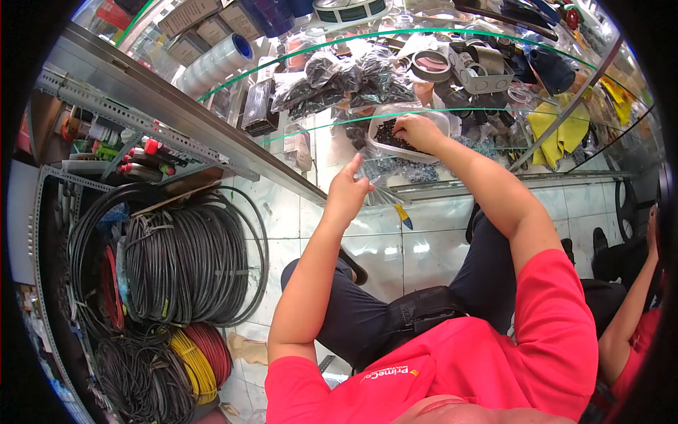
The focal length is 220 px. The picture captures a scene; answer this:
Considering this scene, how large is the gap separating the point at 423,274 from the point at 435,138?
0.539 metres

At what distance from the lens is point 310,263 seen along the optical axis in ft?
1.004

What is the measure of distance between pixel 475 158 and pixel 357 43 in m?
0.298

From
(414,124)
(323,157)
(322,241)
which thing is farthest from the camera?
(323,157)

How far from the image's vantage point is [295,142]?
0.496 m

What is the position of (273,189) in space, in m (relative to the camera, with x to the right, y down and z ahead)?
(-0.321, -0.132, 0.973)

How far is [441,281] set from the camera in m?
0.731

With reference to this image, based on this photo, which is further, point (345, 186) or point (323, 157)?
point (323, 157)

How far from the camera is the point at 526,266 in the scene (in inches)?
7.02

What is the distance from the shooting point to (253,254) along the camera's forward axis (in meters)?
0.949

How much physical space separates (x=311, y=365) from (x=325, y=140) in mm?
688

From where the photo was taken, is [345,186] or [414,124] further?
[414,124]

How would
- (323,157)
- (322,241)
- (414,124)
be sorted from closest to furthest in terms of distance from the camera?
(322,241)
(414,124)
(323,157)

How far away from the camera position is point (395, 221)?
79.3 centimetres

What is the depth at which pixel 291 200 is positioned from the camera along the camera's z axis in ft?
3.103

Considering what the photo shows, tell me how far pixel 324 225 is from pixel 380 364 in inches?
9.86

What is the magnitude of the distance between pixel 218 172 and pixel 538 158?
4.709ft

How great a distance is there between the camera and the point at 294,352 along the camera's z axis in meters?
0.277

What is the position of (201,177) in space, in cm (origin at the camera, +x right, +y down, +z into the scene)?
(-79.4, -22.8, 102.8)

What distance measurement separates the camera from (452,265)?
728 millimetres

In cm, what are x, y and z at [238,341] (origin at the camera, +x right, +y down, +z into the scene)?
(-53.5, 63.9, 89.2)

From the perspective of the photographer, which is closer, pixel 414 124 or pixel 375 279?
pixel 414 124

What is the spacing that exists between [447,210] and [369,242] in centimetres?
32.0
